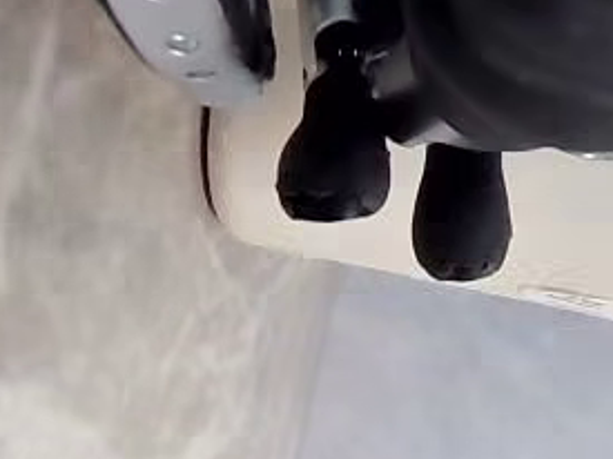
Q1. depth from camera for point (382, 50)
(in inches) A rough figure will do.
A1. 4 inches

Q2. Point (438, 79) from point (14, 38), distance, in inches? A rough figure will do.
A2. 2 inches

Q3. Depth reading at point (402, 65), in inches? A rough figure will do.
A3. 4 inches

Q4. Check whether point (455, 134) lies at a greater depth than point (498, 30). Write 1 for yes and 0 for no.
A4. 1

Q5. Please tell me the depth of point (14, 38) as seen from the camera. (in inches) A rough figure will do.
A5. 4 inches

